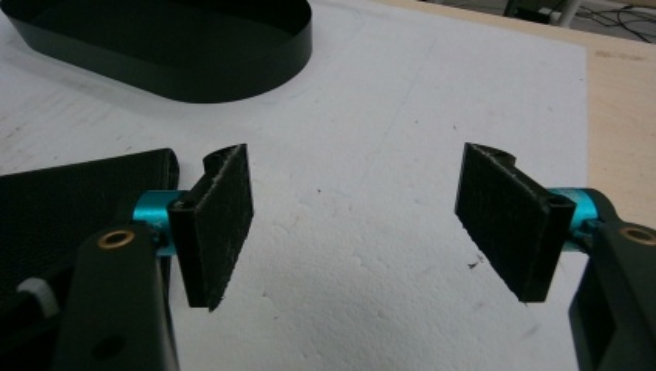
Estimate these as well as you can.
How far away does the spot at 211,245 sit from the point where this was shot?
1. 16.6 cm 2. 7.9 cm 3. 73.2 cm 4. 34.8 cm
2

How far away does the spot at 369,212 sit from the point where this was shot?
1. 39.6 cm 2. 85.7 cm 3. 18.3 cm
3

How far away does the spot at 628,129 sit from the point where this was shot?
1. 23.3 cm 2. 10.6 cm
1

